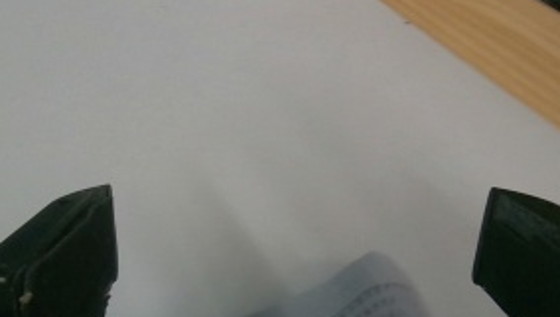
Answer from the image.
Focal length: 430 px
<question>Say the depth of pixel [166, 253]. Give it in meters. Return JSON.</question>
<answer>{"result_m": 0.167}</answer>
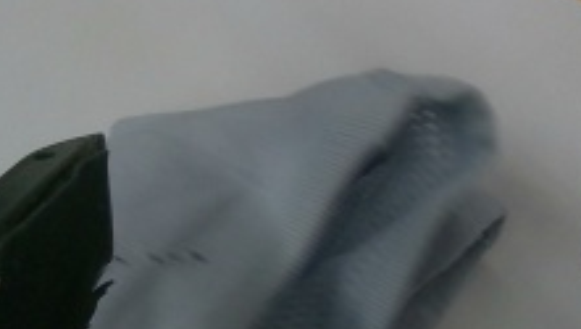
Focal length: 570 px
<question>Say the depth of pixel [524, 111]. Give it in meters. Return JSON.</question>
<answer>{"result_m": 0.205}</answer>
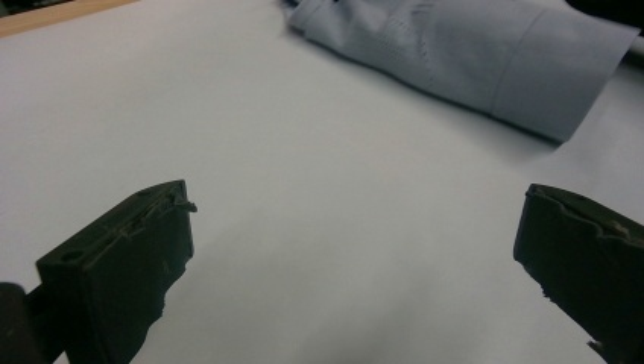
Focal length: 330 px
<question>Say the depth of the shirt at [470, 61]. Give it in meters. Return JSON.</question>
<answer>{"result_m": 0.241}</answer>
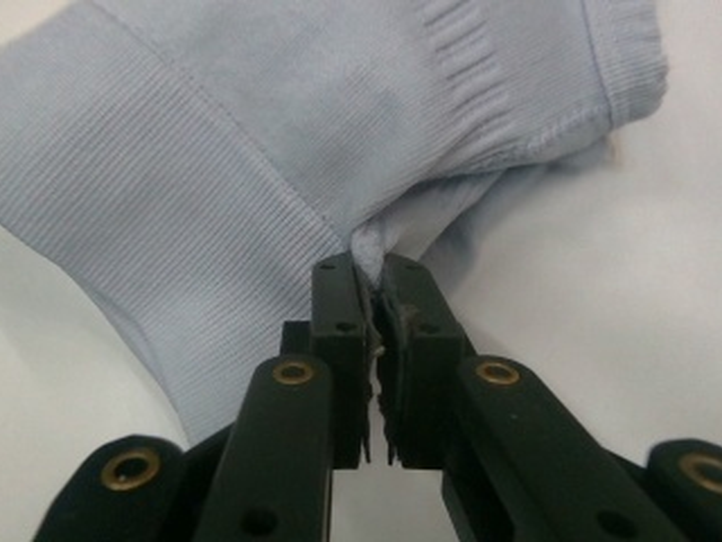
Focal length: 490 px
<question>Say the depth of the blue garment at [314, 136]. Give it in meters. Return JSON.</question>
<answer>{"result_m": 0.121}</answer>
